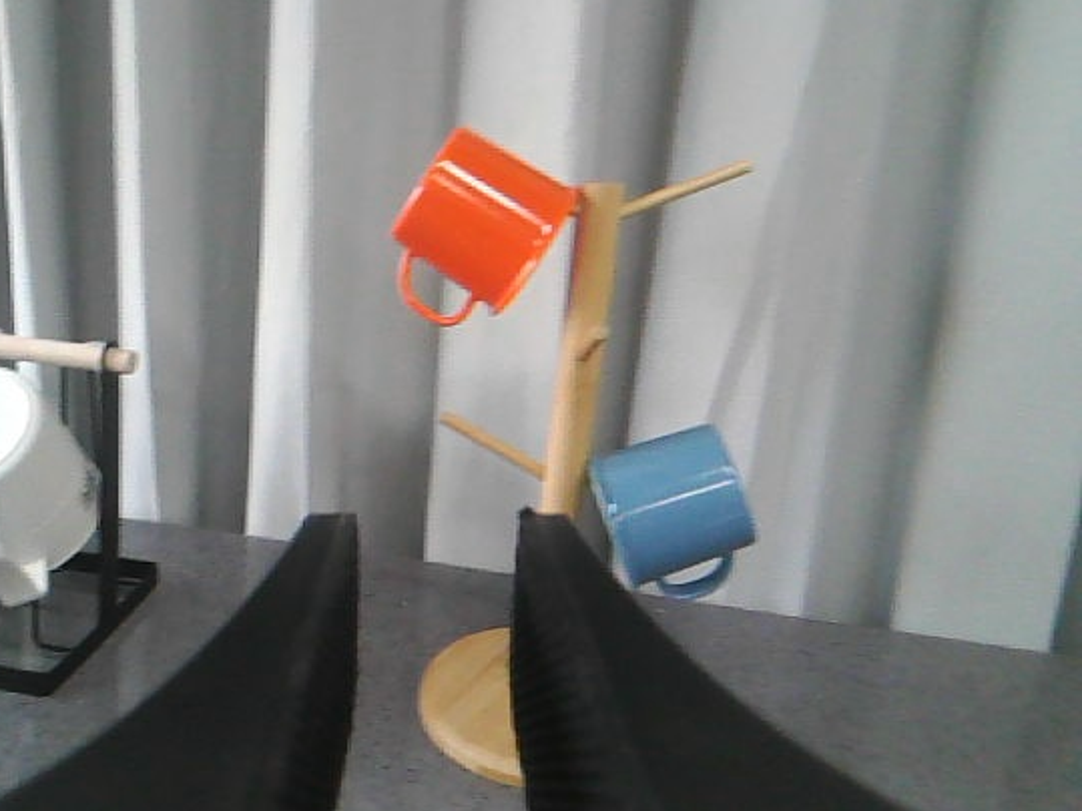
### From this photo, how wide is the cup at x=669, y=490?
Width-wise, the cup at x=669, y=490 comes in at 6.8 cm.

